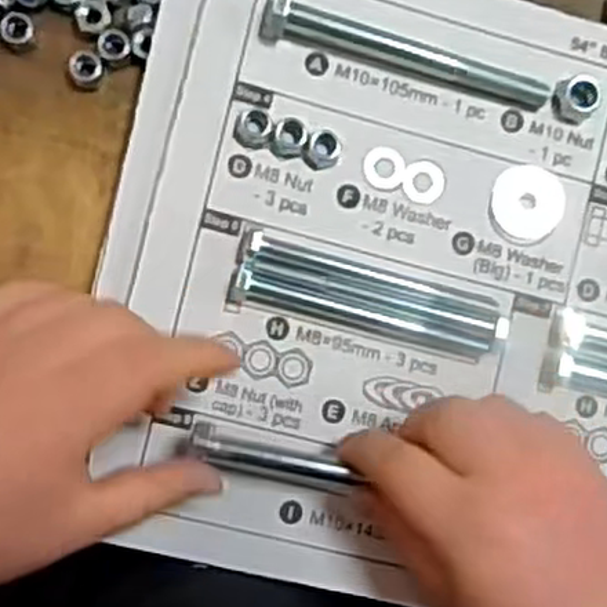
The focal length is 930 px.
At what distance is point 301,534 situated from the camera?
1.144 feet

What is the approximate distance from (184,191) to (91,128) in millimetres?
49

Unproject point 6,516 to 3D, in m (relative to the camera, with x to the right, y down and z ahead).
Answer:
(-0.087, 0.063, 0.273)

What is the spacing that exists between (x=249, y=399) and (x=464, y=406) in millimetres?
87

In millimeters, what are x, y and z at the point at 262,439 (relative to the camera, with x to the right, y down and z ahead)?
(-15, 52, 353)

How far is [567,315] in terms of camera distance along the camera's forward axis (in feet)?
1.20

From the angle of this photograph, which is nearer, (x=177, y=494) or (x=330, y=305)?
(x=177, y=494)

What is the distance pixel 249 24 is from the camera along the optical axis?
370 millimetres

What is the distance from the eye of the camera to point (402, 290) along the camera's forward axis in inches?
14.08

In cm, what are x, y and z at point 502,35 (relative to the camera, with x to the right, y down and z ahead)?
(7.9, -10.4, 37.8)

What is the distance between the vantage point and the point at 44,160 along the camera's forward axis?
381 millimetres

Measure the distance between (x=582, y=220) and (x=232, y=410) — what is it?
0.516 feet

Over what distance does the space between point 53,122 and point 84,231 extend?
0.04 meters

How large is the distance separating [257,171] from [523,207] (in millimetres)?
105

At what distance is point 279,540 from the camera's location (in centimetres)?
34.9

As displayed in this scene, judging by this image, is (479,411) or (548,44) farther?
(548,44)

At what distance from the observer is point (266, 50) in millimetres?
371

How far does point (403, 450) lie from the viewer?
0.996 feet

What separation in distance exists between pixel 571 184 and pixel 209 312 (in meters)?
0.15

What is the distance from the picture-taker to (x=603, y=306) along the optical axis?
36.6 centimetres
